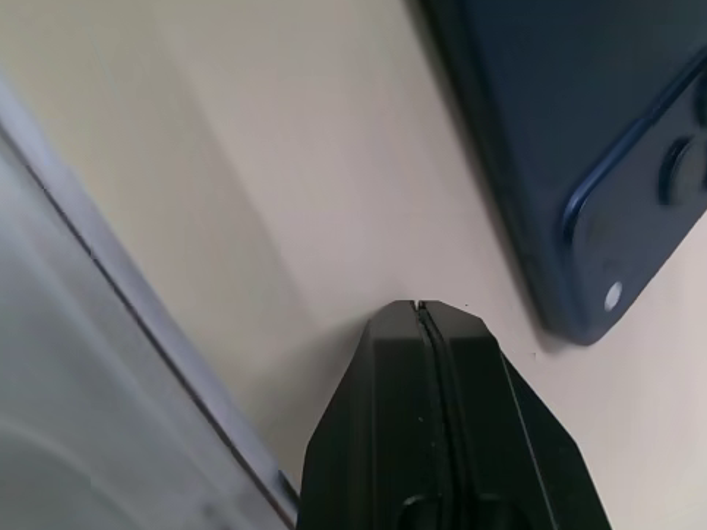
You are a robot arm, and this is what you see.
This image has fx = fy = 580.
As seen in the photo, which lies farther from the camera: the surface at 466,68 or the surface at 618,215? the surface at 618,215
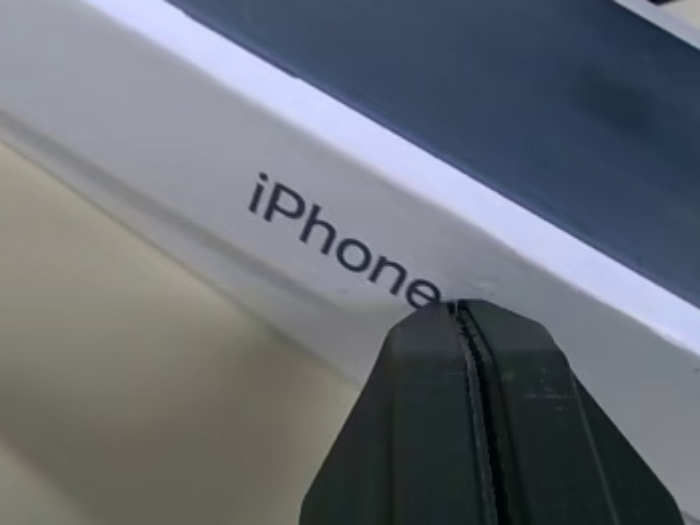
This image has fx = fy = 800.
As seen in the photo, which lies farther from the camera: the surface at 191,125 or the surface at 638,515? the surface at 191,125
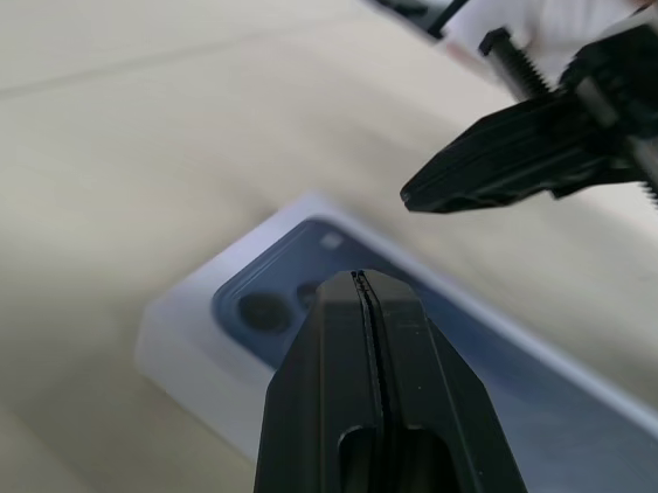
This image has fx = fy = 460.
As seen in the photo, which lies farther from the camera: the surface at 410,265 or the surface at 189,423? the surface at 410,265
